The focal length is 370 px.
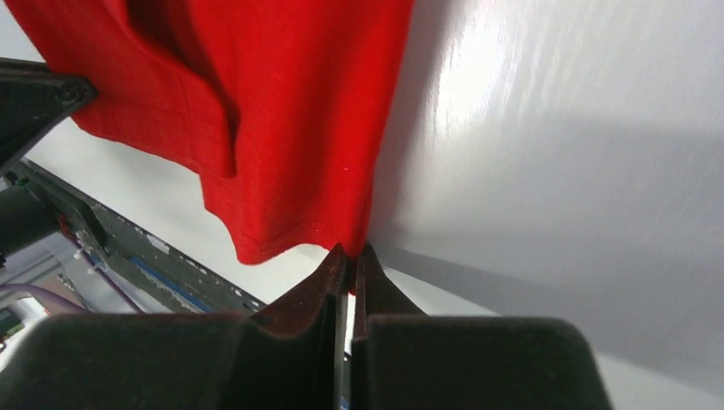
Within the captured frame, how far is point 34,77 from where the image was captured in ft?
0.589

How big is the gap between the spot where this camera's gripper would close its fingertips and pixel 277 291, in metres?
0.096

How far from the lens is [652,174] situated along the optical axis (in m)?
0.080

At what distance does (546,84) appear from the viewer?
82mm

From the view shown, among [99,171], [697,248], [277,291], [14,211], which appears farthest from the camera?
[14,211]

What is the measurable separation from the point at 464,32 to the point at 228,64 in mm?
86

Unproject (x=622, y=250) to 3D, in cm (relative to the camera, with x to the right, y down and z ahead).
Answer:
(6.4, 1.2, 9.2)

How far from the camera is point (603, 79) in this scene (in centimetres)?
7.5

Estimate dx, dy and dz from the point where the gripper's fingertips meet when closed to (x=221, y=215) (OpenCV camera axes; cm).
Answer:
(-6.7, -1.3, 3.3)

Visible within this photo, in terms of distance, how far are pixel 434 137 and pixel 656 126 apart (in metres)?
0.050

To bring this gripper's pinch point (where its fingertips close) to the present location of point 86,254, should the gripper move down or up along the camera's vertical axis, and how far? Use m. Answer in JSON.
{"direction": "down", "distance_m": 0.046}

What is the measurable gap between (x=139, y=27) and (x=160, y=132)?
0.176ft

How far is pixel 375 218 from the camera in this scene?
0.138m

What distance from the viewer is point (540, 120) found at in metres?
0.086

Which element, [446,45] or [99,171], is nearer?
[446,45]

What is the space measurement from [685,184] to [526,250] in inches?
1.62

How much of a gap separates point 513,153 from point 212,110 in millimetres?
114

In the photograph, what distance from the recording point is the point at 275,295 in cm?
23.0

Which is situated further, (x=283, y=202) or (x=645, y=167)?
(x=283, y=202)

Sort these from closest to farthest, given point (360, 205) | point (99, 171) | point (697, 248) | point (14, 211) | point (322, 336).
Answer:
point (322, 336) < point (697, 248) < point (360, 205) < point (99, 171) < point (14, 211)

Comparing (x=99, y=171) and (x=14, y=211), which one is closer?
(x=99, y=171)

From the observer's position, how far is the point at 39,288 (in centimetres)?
50.5

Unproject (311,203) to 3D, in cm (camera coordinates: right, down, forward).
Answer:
(-2.2, 0.0, 13.9)

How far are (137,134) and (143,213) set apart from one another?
0.381 feet

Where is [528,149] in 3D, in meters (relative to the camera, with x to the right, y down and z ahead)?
(0.040, -0.013, 0.092)

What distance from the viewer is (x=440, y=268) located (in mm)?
132

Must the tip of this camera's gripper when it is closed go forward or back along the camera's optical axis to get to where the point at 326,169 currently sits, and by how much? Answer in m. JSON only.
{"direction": "back", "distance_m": 0.022}
